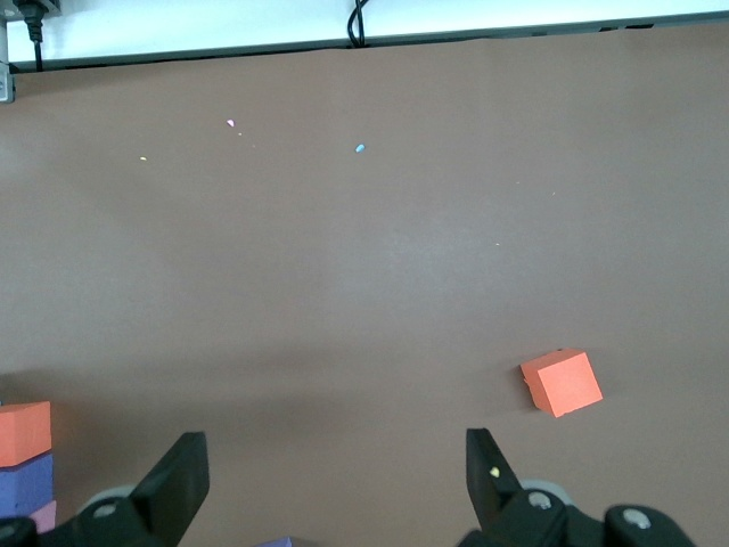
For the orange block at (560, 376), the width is 0.08 metres.
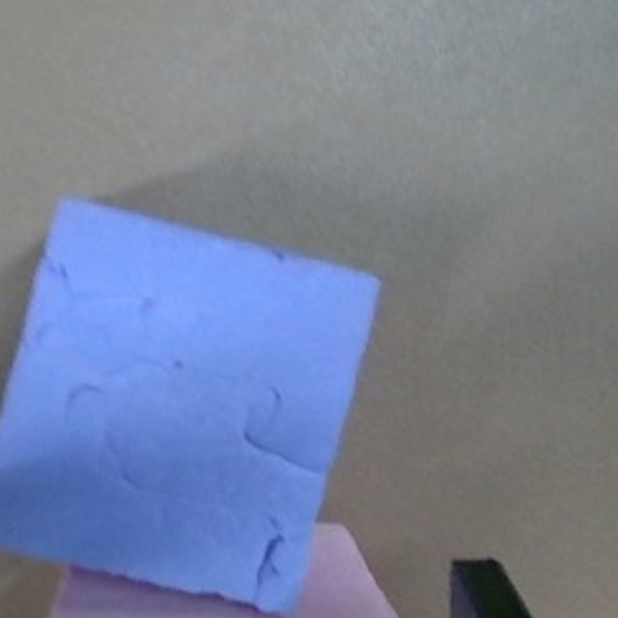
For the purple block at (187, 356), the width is 0.06 metres.
